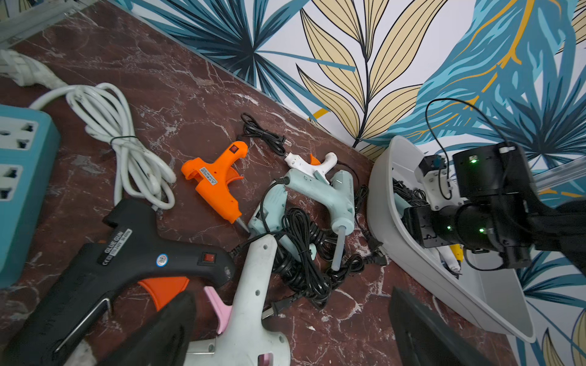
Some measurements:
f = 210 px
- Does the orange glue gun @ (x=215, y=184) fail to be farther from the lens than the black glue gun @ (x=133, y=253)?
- No
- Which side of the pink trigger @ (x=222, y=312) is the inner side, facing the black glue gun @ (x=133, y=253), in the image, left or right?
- Left
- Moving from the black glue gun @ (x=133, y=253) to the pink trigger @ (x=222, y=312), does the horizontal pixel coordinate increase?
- Yes
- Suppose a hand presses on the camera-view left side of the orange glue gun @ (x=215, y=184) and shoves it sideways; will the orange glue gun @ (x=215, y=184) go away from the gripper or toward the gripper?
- Toward the gripper
